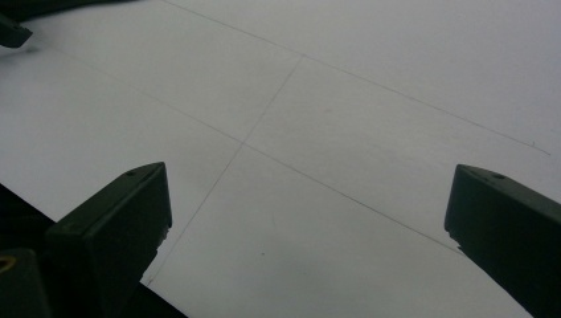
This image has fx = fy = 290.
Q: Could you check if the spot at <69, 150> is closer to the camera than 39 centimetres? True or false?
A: true
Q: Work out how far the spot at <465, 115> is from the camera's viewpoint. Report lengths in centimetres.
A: about 20.9 centimetres
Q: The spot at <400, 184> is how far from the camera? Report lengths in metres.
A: about 0.190 metres
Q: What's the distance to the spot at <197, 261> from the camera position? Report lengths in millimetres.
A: about 176 millimetres
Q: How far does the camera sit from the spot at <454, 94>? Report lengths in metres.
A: about 0.217 metres
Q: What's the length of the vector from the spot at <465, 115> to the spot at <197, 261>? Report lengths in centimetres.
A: about 21.1 centimetres
